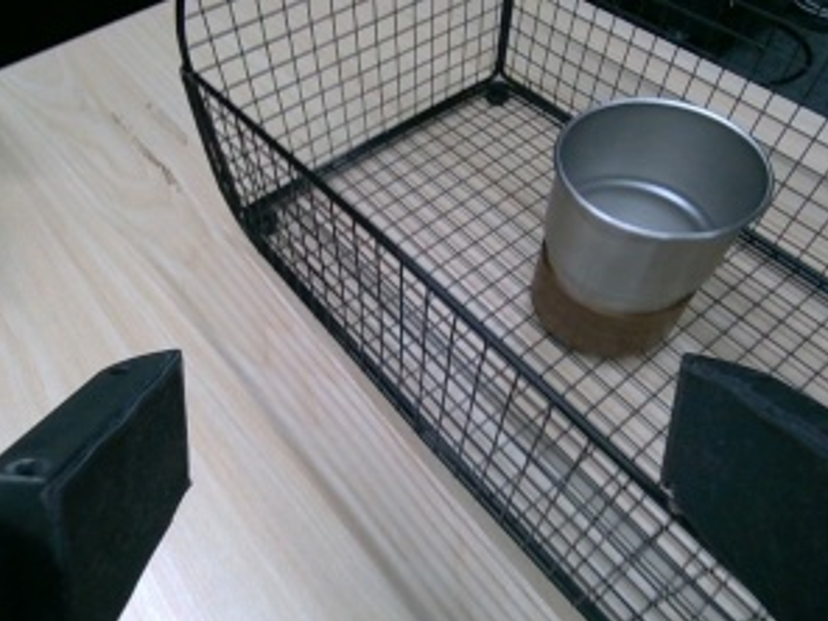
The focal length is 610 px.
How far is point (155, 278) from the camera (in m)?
0.33
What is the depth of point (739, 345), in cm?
28.5
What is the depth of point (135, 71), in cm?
44.3
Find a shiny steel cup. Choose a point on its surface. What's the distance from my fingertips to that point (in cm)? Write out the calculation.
Where the fingertips would meet: at (413, 371), depth ≈ 11.2 cm
Shiny steel cup: at (664, 177), depth ≈ 26.7 cm
Ahead = object depth - fingertip depth = 26.7 - 11.2 = 15.5 cm
Right of the fingertips ≈ 12.3 cm
Down from the fingertips ≈ -7.6 cm
Total distance = √(ahead² + right² + down²) = √(15.5² + 12.3² + (-7.6)²) = 21.2 cm
